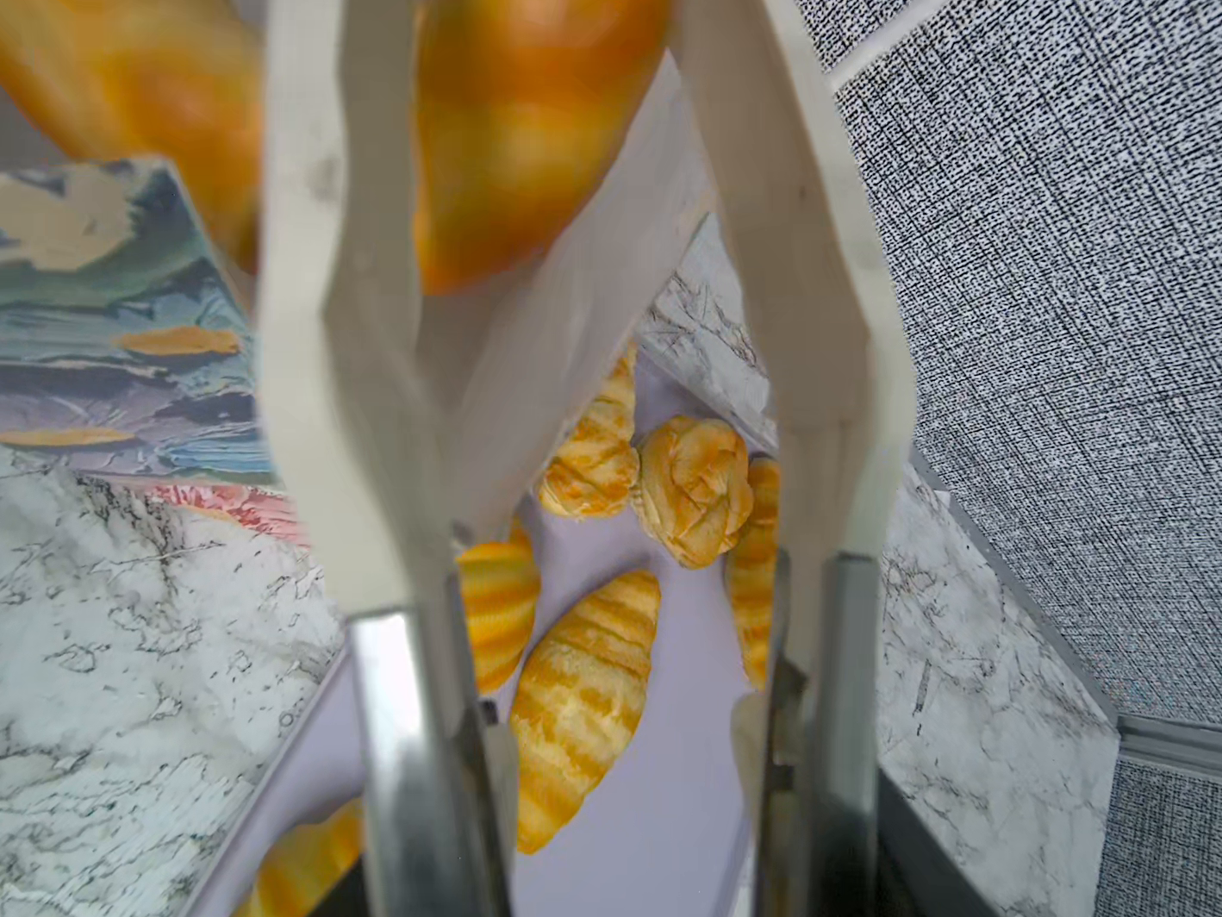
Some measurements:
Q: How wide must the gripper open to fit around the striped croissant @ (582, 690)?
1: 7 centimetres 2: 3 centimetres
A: 1: 7 centimetres
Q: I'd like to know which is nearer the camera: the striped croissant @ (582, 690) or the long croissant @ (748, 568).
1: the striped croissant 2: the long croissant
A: 1: the striped croissant
